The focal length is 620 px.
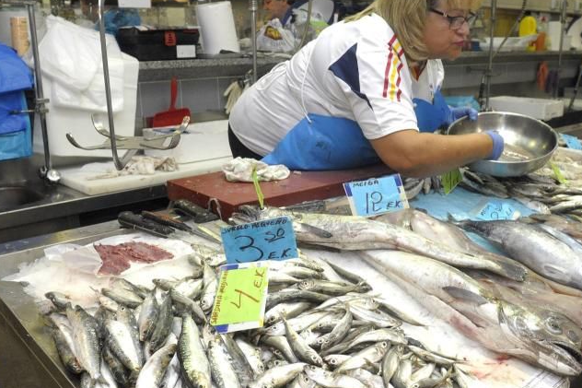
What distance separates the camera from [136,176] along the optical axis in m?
3.23

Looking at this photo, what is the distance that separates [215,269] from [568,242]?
41.5 inches

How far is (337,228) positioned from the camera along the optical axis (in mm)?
1912

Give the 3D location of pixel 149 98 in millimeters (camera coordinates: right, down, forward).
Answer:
(-941, -640, 4318)

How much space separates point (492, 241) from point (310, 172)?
94 centimetres

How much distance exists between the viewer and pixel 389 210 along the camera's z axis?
214cm

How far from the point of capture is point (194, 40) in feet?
13.8

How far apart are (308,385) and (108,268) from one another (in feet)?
2.80

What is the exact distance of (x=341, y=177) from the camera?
258 centimetres

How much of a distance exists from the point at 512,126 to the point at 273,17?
97.3 inches

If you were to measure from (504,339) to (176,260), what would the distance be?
988 mm

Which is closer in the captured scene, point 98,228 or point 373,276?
point 373,276

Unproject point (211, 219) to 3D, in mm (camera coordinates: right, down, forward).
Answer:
(-280, 93, 2243)

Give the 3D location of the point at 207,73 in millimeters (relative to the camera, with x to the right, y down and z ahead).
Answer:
(-559, -816, 4336)

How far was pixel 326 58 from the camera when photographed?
2.45 m

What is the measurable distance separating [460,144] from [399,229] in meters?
0.69

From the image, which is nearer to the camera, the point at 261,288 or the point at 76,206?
the point at 261,288

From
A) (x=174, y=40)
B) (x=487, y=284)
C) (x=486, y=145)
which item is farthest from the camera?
(x=174, y=40)

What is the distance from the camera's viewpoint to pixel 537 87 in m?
7.89

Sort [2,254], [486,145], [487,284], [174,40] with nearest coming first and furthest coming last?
[487,284] < [2,254] < [486,145] < [174,40]

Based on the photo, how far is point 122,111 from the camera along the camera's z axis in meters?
3.59

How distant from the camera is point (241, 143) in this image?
3132 millimetres
